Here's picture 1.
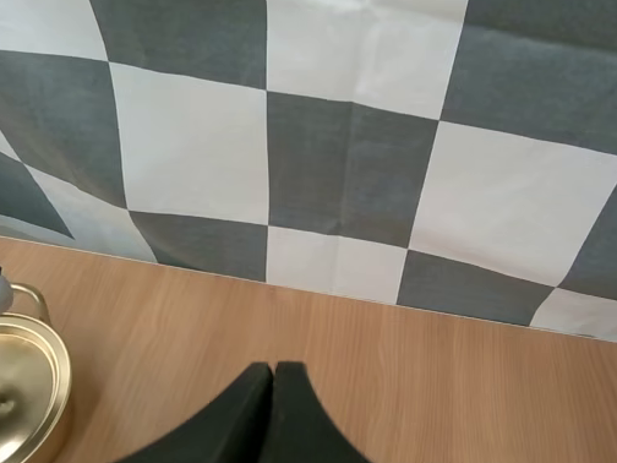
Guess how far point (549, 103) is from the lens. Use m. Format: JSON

{"answer_m": 0.370}

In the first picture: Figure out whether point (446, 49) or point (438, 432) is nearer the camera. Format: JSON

{"answer": "point (446, 49)"}

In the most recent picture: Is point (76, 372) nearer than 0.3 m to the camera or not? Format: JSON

{"answer": false}

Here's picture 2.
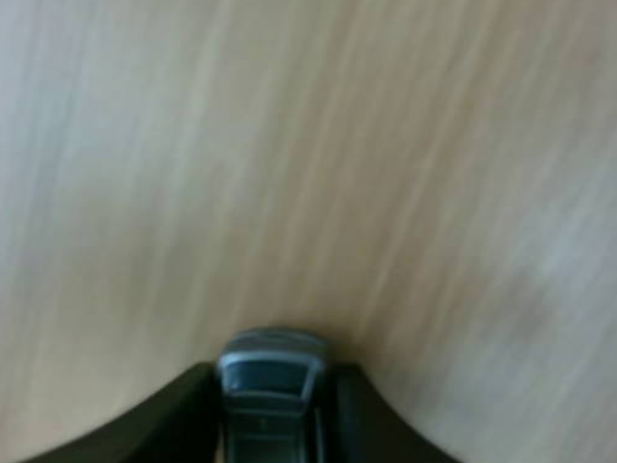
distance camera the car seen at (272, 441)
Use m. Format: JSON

{"answer_m": 0.089}

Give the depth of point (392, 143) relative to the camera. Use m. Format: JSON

{"answer_m": 0.078}

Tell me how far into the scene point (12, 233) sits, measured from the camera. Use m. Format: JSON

{"answer_m": 0.095}

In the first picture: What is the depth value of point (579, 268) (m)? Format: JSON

{"answer_m": 0.455}

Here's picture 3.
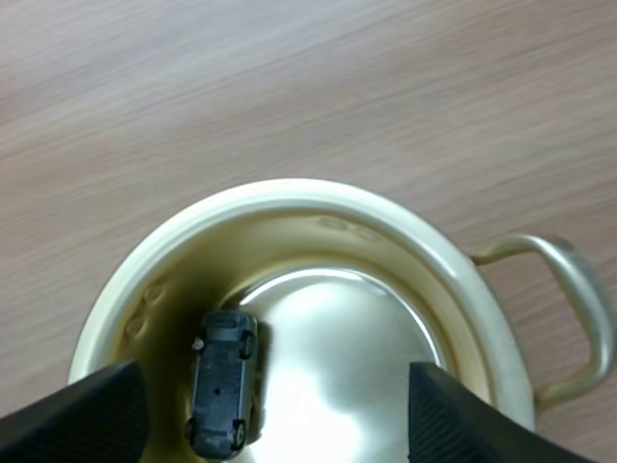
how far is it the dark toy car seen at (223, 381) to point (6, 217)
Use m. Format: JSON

{"answer_m": 0.177}

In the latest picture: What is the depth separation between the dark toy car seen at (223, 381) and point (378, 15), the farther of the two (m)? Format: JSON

{"answer_m": 0.048}

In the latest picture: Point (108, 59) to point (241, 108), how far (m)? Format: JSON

{"answer_m": 0.098}

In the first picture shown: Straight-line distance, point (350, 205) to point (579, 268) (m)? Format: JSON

{"answer_m": 0.237}

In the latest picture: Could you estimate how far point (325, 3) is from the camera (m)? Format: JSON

{"answer_m": 0.274}

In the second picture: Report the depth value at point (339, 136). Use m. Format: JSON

{"answer_m": 0.079}

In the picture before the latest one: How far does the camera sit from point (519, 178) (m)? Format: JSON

{"answer_m": 0.076}

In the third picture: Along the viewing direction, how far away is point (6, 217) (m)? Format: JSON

{"answer_m": 0.289}

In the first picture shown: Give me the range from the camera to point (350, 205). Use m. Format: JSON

{"answer_m": 0.494}

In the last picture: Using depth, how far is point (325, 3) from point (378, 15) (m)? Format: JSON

{"answer_m": 0.033}

